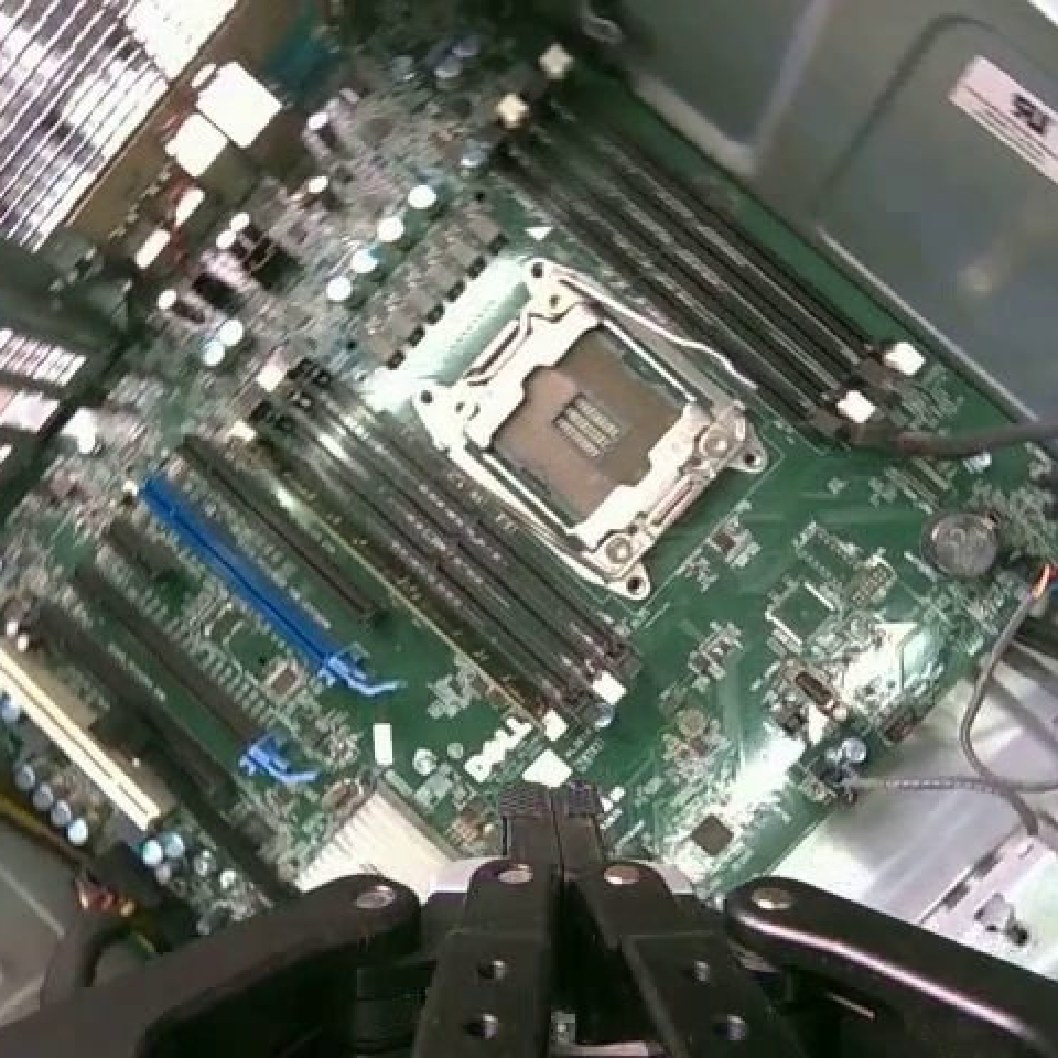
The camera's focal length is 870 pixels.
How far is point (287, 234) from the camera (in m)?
0.303
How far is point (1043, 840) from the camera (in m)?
0.208
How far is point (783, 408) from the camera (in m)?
0.280
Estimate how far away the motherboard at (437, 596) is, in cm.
30.1
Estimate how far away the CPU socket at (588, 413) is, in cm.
28.9
